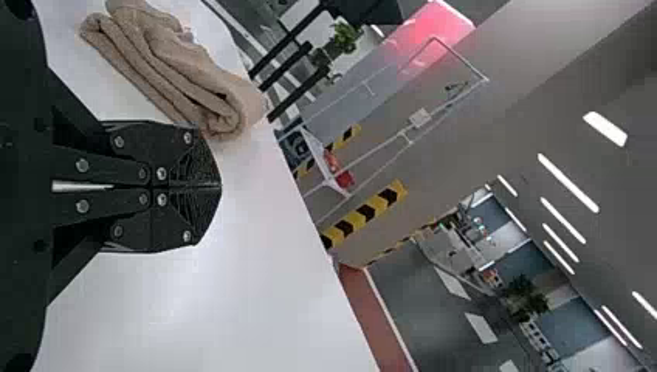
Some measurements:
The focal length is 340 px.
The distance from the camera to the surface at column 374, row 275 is 333.0 cm.
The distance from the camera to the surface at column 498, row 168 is 257.6 cm.
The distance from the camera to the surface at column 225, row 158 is 43.5 cm.
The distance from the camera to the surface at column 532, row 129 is 232.7 cm.
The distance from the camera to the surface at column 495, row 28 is 225.9 cm.
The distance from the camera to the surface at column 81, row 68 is 34.8 cm.
